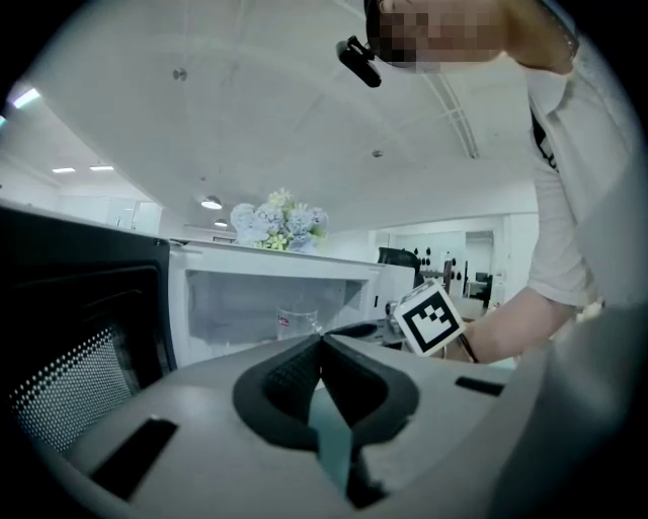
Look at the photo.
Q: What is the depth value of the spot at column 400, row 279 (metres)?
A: about 0.298 m
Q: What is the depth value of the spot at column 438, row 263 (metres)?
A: about 4.264 m
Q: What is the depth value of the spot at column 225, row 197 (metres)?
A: about 4.636 m
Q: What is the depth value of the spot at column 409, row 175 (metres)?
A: about 3.344 m
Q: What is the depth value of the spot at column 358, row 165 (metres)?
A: about 3.491 m
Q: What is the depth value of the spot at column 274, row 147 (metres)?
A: about 2.872 m
